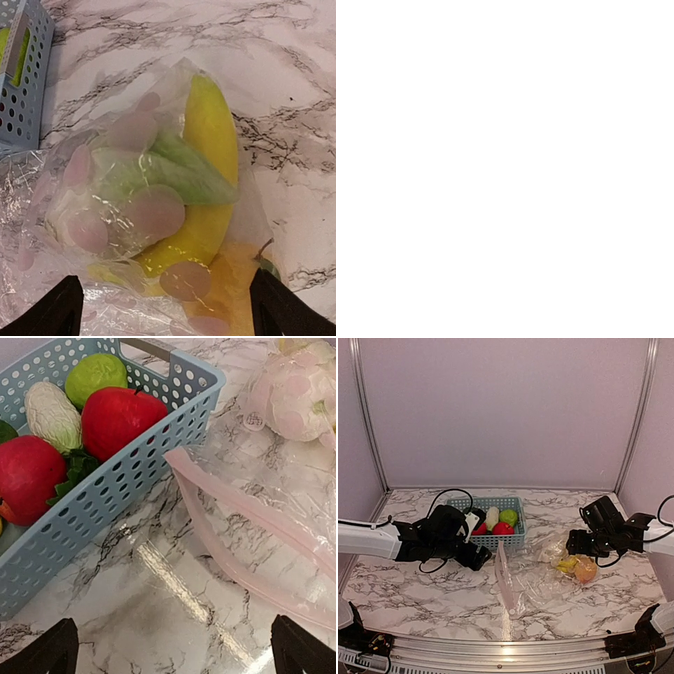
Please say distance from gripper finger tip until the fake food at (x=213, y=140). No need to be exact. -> 8 cm
